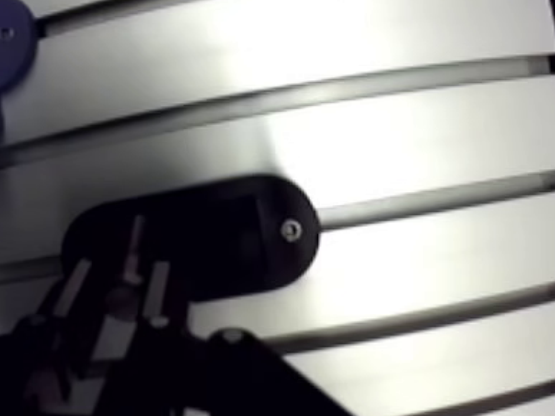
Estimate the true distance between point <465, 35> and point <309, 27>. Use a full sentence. Measured in 3D, the distance from point <465, 35> to point <309, 27> is 0.065 meters.
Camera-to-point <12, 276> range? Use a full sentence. Measured from the camera, point <12, 276> is 0.226 meters away.
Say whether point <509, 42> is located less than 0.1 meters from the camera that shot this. Nope
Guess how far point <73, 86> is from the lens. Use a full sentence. As far as I can tell, point <73, 86> is 0.209 meters from the camera.
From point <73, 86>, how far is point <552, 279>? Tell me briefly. Straight-line distance, point <73, 86> to point <552, 279>: 0.222 meters.
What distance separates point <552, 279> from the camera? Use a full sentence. The z-distance from the camera to point <552, 279> is 0.225 meters.
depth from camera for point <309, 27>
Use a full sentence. The distance between the lens and point <309, 27> is 0.208 meters.
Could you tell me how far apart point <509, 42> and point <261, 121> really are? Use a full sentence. A string stretched from point <509, 42> to point <261, 121> would measure 0.110 meters.
